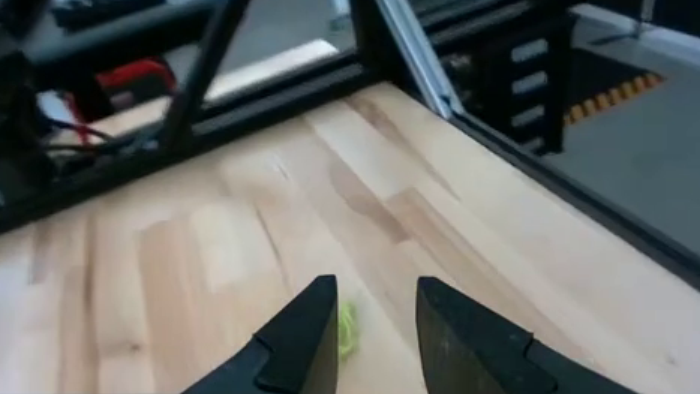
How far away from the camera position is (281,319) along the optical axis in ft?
0.263

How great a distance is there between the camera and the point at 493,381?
6.6 cm

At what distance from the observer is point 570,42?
1.832 feet

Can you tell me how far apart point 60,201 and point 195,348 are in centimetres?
24.4

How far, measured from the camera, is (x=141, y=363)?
278mm

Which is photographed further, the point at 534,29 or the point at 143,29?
the point at 143,29

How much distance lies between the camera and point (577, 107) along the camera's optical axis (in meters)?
1.914

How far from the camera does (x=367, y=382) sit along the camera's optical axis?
241 millimetres

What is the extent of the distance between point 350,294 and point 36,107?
0.330 metres

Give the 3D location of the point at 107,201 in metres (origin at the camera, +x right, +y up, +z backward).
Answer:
(-0.220, -0.004, -0.431)

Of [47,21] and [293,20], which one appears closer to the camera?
[47,21]

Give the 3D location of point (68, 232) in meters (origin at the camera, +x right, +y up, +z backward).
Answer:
(-0.241, -0.031, -0.404)

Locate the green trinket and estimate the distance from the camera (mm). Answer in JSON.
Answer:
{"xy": [348, 324], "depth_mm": 267}

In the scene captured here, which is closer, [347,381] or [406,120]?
[347,381]

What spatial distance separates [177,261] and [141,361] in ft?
0.276

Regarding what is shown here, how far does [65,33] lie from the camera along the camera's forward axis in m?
0.686

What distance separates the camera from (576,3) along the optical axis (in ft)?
1.815

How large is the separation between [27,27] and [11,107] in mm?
458
